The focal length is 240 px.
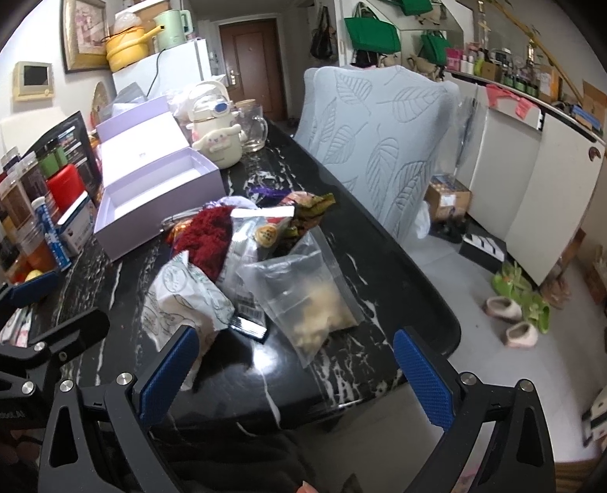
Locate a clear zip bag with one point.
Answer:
(306, 295)

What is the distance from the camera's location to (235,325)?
20.0 cm

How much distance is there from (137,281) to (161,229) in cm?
9.8

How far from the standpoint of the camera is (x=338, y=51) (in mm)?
1491

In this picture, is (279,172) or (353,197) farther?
(279,172)

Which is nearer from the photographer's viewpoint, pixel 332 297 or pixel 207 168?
pixel 332 297

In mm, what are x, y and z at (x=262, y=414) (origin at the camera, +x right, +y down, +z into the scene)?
(-30, 126, 146)

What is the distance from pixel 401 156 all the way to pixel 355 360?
0.369 meters

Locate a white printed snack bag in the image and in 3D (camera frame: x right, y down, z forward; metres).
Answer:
(185,299), at (-0.085, 0.038, 0.156)

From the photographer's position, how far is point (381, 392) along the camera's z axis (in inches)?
6.25

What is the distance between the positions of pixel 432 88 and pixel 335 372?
44.9cm

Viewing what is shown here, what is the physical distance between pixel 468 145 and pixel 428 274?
0.879m

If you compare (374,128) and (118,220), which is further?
(374,128)

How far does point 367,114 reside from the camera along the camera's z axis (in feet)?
1.535

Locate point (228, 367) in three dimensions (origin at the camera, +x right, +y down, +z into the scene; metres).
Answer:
(-0.062, 0.100, 0.175)

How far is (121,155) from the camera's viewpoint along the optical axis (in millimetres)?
430

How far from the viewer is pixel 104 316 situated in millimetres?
94

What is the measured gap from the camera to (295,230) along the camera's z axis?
0.756ft

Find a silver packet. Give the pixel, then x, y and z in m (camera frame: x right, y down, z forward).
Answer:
[255,236], at (-0.042, -0.009, 0.206)

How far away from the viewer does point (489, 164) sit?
1.064m

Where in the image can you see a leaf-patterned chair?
(383, 147)
